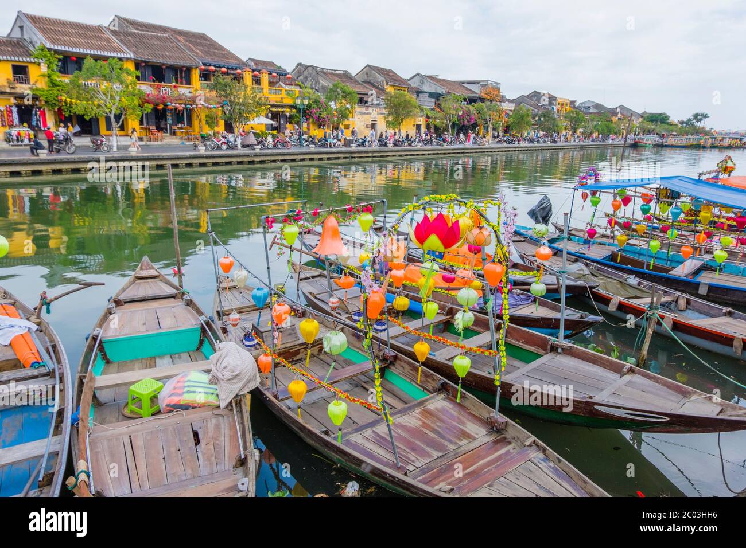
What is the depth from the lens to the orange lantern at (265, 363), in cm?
745.7
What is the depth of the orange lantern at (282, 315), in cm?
766.8
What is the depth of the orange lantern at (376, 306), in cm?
640.6
